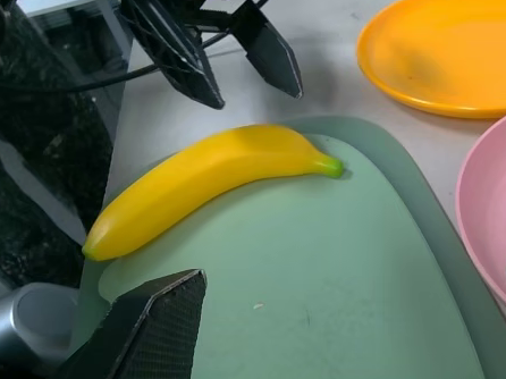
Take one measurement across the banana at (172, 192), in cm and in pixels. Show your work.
Actual size ~ 13.5 cm
Edges: (95, 221), (309, 143)
Apparent size = sqrt((309 - 95)**2 + (221 - 143)**2) = 228 px
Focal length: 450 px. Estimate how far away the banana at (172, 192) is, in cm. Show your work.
Distance = focal length * actual size / apparent size = 450 * 13.5 / 228 = 26.6 cm
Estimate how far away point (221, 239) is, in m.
0.264
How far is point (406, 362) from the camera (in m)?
0.194
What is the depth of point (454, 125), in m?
0.296
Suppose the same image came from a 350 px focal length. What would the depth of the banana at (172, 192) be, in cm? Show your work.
Distance = focal length * actual size / apparent size = 350 * 13.5 / 228 = 20.7 cm
